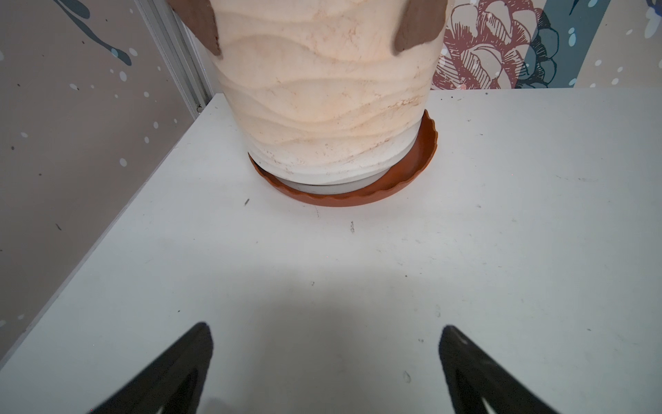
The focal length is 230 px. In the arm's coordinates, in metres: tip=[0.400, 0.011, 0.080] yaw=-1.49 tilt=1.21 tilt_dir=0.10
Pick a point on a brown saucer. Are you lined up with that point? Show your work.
Brown saucer: at (373, 194)
Going straight down, the gripper lands at: (332, 368)
Gap right in the picture ~ 0.039 m
Gap up in the picture ~ 0.116 m
Picture right, in the arm's axes = (cos(yaw), sin(yaw)) = (cos(-1.49), sin(-1.49)) = (0.081, -0.997)
Picture up, in the arm's axes = (-sin(yaw), cos(yaw)) = (0.997, 0.081)
Move = gap right * picture right + gap up * picture up = 0.039 * (0.081, -0.997) + 0.116 * (0.997, 0.081) = (0.119, -0.029) m
Target = tip + move = (0.400, 0.011) + (0.119, -0.029) = (0.519, -0.018) m
Distance to move = sqrt(0.119**2 + (-0.029)**2) = 0.122 m
Lined up (within 0.02 m)? 0.122 >= 0.02, so no
